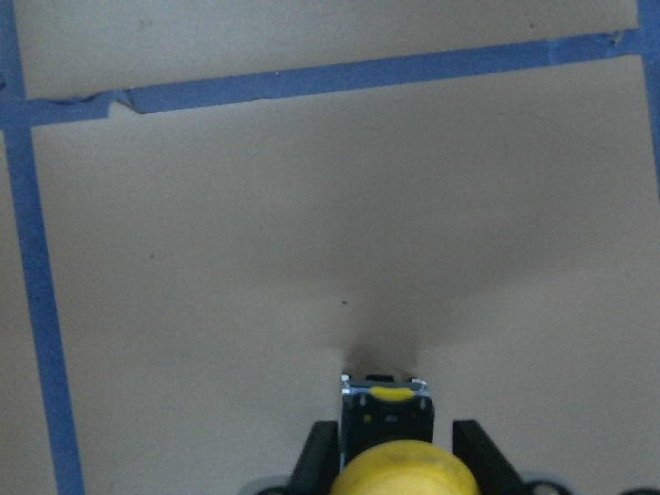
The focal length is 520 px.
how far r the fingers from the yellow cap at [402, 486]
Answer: 1.6 inches
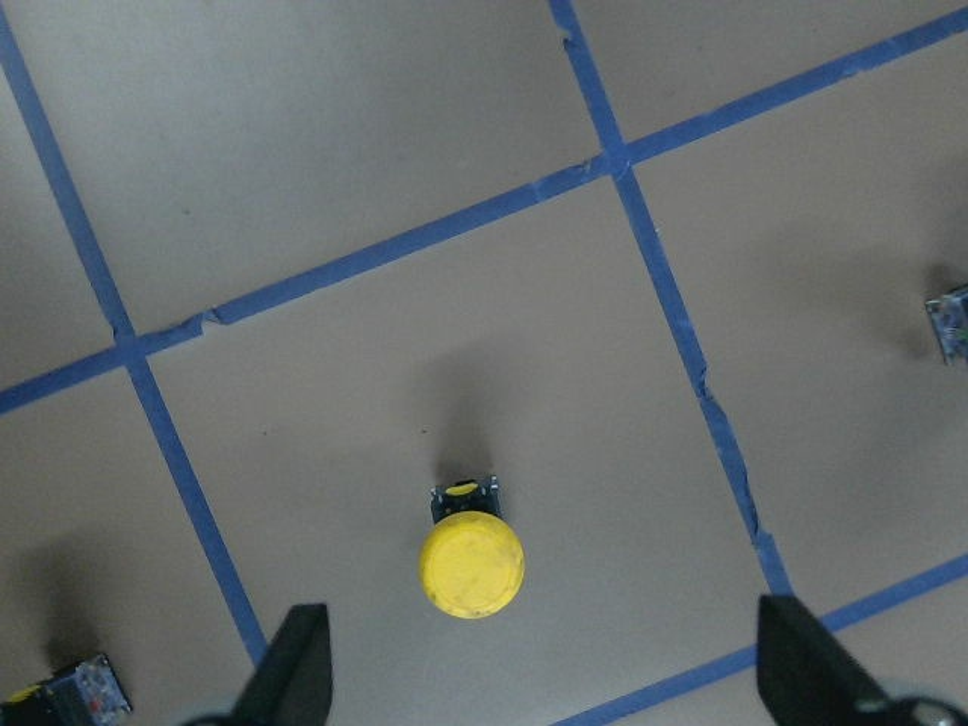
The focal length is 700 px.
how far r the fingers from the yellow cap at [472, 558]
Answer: 3.8 inches
